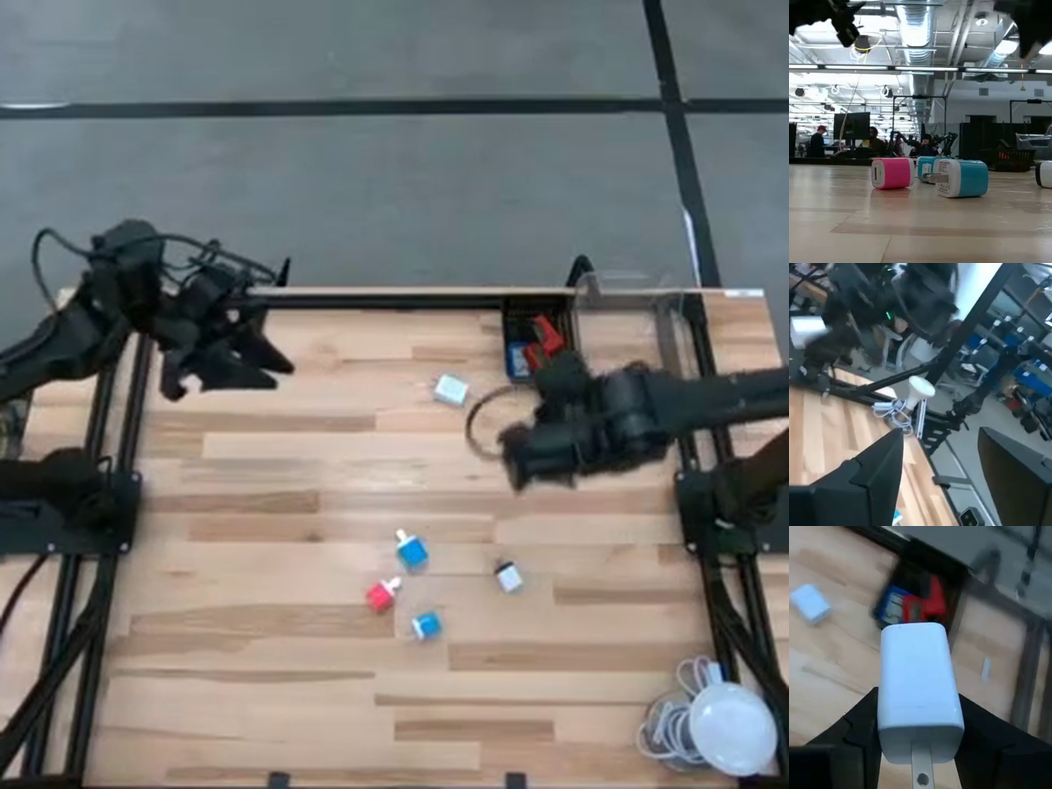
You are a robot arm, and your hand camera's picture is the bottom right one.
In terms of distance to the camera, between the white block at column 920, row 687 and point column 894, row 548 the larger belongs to point column 894, row 548.
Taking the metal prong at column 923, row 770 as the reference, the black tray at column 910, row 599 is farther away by 28 centimetres.
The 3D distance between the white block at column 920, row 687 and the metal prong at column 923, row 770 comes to 3 centimetres.
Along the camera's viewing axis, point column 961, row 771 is 9 centimetres out.
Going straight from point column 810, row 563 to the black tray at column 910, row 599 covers 17 centimetres.
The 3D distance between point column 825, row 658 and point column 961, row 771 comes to 28 centimetres.
